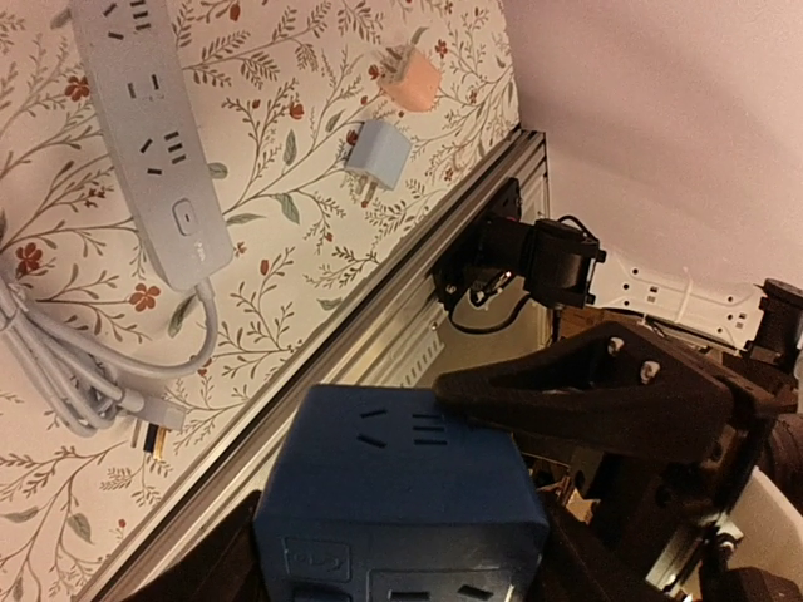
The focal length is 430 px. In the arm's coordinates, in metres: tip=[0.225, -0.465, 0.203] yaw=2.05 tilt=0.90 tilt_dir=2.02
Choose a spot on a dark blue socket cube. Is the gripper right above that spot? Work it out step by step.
Dark blue socket cube: at (397, 502)
Where the gripper would land: (399, 516)
Gap right in the picture: about -0.007 m
Gap up in the picture: about 0.018 m
Picture right, in the arm's axes = (cos(yaw), sin(yaw)) = (cos(2.05), sin(2.05)) = (-0.461, 0.887)
Picture up, in the arm's axes = (-sin(yaw), cos(yaw)) = (-0.887, -0.461)
Move = gap right * picture right + gap up * picture up = -0.007 * (-0.461, 0.887) + 0.018 * (-0.887, -0.461) = (-0.013, -0.015) m
Goal = tip + move = (0.225, -0.465) + (-0.013, -0.015) = (0.212, -0.480) m
Distance to move = sqrt((-0.013)^2 + (-0.015)^2) = 0.01985 m
Lined up (within 0.02 m)? 0.01985 < 0.02, so yes
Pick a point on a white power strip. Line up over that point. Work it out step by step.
White power strip: at (123, 36)
Where the gripper would land: (399, 516)
Gap right in the picture: about 0.016 m (as if seen from straight overhead; perspective puts the point's pixel left of the landing spot)
Gap up in the picture: about 0.130 m
Picture right, in the arm's axes = (cos(yaw), sin(yaw)) = (cos(2.05), sin(2.05)) = (-0.461, 0.887)
Picture up, in the arm's axes = (-sin(yaw), cos(yaw)) = (-0.887, -0.461)
Move = gap right * picture right + gap up * picture up = 0.016 * (-0.461, 0.887) + 0.130 * (-0.887, -0.461) = (-0.123, -0.046) m
Goal = tip + move = (0.225, -0.465) + (-0.123, -0.046) = (0.102, -0.511) m
Distance to move = sqrt((-0.123)^2 + (-0.046)^2) = 0.131 m
Lined up to begin with (within 0.02 m)? 0.131 >= 0.02, so no
